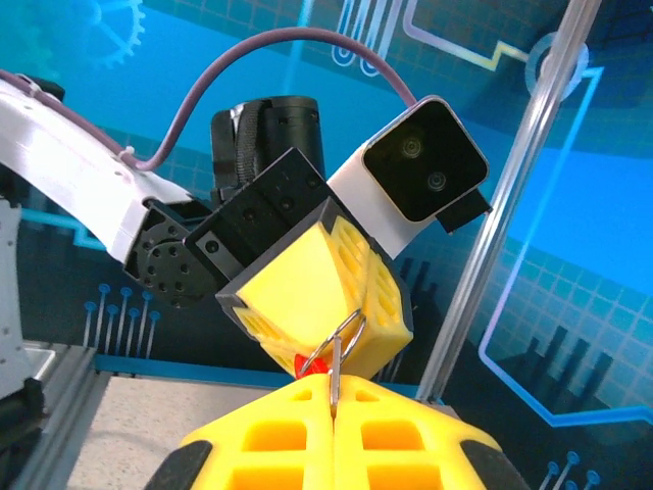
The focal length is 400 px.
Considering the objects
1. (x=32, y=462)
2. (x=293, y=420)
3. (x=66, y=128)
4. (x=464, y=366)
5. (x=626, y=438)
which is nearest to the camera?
(x=293, y=420)

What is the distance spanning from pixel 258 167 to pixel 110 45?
1.732 ft

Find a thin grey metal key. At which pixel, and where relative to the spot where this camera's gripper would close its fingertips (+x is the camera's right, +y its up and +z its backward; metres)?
[333, 376], offset (0.000, 0.007, 0.007)

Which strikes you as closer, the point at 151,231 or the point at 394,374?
the point at 151,231

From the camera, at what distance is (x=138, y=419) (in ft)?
2.002

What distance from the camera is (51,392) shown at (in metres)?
0.609

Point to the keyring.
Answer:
(348, 333)

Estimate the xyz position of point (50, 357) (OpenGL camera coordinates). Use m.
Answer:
(-0.478, -0.187, -0.680)

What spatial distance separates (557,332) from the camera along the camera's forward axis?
0.696 meters

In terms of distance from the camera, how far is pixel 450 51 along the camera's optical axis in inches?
28.81

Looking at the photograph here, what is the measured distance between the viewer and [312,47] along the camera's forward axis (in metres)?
0.670

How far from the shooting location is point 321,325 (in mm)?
105

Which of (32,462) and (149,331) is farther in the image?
(149,331)

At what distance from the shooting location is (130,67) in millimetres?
614

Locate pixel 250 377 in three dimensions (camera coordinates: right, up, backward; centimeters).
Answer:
(-15.7, -26.0, -81.0)

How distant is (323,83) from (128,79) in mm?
315

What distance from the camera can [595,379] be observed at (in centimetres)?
61.8

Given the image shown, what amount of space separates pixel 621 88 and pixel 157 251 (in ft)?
2.589

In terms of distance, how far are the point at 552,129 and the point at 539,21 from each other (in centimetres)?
20.3
